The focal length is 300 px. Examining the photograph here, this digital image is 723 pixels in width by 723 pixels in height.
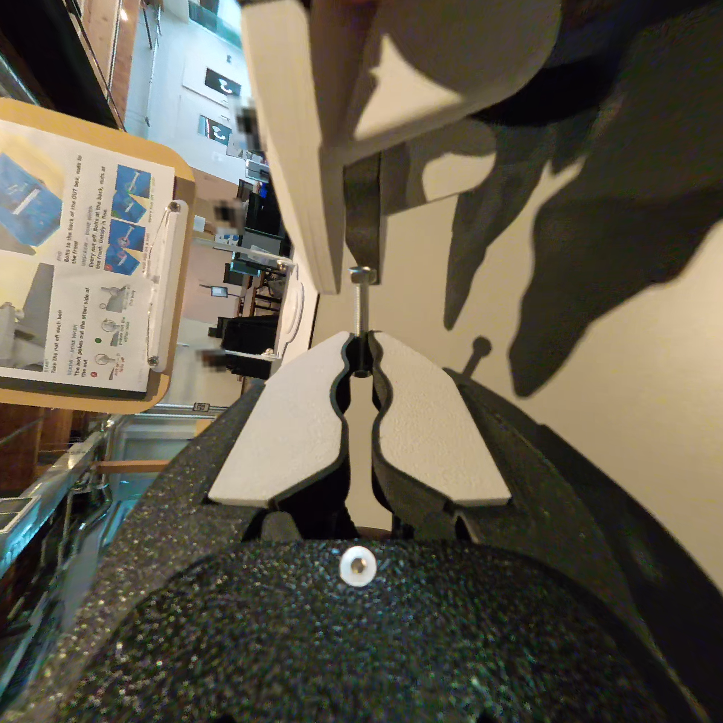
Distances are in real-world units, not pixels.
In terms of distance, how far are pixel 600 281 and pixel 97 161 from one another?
504 millimetres

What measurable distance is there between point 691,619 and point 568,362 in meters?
0.072

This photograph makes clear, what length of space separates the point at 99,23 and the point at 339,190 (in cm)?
842.8

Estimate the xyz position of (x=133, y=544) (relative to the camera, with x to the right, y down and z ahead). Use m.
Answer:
(-0.042, 0.034, 0.056)

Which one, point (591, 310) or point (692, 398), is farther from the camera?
point (591, 310)

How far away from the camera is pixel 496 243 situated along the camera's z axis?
0.142 meters

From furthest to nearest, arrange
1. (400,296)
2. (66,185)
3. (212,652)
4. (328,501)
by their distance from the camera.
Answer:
(66,185) > (400,296) > (328,501) > (212,652)

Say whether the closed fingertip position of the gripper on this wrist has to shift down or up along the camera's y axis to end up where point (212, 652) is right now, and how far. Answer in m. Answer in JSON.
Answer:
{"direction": "down", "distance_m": 0.049}

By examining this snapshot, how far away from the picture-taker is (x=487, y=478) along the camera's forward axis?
69 millimetres

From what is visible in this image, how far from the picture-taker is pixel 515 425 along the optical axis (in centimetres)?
12.2

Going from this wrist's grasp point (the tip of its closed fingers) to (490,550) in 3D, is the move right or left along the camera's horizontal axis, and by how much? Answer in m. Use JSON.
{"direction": "right", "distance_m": 0.023}

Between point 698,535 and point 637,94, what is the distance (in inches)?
5.26

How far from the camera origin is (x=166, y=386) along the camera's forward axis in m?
0.398

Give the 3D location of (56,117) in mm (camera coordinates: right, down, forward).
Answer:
(-343, -275, 341)

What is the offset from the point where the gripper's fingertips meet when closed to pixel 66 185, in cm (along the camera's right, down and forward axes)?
(-33.7, -19.2, 20.3)

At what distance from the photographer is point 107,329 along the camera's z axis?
1.217 feet

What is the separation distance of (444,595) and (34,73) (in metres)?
4.904

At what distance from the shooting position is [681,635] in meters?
0.076

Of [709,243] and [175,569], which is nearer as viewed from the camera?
[175,569]

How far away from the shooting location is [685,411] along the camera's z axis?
0.265ft

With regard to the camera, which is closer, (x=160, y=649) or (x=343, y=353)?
(x=160, y=649)

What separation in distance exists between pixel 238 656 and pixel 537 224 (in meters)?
0.156

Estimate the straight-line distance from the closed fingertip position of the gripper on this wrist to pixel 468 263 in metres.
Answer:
0.069

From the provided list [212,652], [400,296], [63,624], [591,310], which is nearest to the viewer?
[212,652]

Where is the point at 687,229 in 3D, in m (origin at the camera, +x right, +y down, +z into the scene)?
(0.091, -0.037, 0.085)

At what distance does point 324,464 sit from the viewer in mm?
70

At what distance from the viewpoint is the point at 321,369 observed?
103 mm
